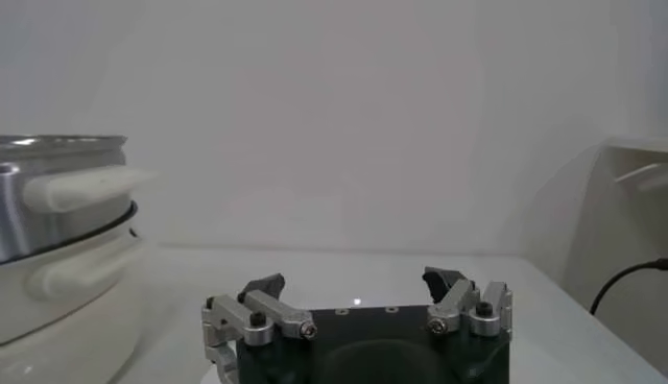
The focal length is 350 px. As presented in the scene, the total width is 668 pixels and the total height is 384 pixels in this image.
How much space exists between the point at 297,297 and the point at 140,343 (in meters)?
0.190

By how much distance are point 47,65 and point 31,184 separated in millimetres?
531

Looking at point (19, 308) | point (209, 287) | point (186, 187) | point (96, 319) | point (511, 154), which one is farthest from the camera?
point (186, 187)

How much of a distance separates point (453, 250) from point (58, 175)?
56.4cm

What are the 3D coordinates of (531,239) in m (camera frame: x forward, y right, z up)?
(0.593, 0.338, -0.071)

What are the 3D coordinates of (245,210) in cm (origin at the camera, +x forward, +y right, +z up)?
(63.1, -16.7, -2.2)

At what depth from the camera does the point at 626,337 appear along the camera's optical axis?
1.920 feet

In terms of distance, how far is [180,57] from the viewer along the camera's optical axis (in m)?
0.570

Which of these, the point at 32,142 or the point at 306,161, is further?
the point at 306,161

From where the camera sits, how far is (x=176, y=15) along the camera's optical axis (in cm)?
55.3

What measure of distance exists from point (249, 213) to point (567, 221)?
552 mm

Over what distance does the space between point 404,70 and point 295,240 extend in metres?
0.348

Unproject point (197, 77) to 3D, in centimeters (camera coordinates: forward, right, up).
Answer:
(57.5, -23.4, 20.3)

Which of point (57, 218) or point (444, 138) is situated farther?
point (444, 138)

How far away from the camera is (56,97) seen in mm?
608

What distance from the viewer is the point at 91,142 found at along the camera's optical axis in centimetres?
28.2

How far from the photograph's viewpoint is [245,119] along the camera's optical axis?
1.922 ft

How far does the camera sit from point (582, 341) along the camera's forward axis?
14.69 inches

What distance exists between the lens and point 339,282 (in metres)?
0.518

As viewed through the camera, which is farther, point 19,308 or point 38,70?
point 38,70

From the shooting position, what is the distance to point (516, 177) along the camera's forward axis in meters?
0.567

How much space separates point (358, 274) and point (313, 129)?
25.0 cm

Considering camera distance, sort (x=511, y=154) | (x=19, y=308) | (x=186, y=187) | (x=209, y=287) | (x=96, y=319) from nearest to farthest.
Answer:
(x=19, y=308) < (x=96, y=319) < (x=209, y=287) < (x=511, y=154) < (x=186, y=187)
